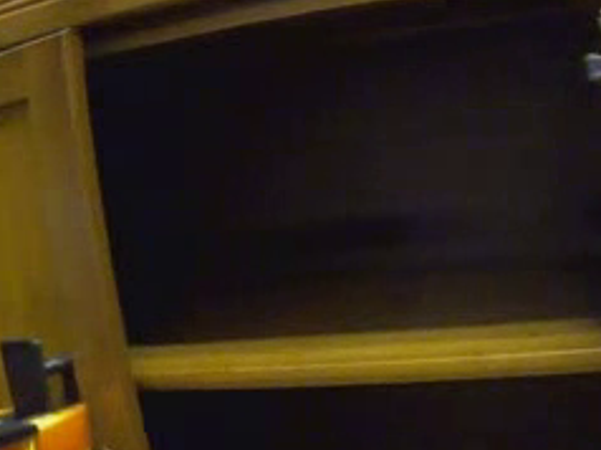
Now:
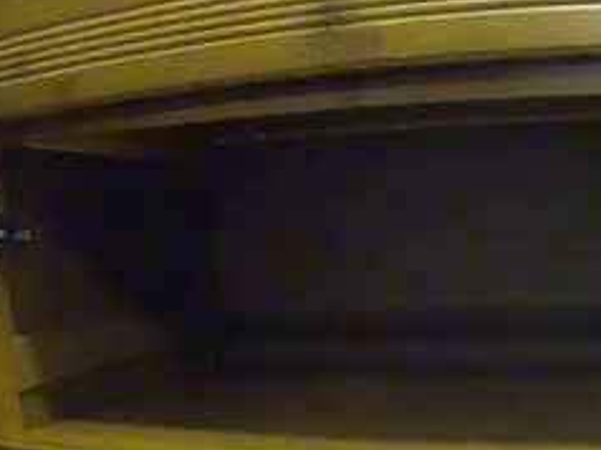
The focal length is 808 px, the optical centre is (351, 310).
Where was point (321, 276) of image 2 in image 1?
[176, 208]
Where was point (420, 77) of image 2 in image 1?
[148, 23]
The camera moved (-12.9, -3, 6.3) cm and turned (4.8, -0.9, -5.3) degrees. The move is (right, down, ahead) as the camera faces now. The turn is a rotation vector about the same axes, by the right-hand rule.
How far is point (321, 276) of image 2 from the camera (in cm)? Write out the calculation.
Same point in image 1: (176, 208)
Lens distortion: too large to triangulate
Estimated depth: about 75.4 cm
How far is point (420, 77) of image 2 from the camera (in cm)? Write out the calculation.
Same point in image 1: (148, 23)
Lens distortion: too large to triangulate
Estimated depth: about 38.8 cm
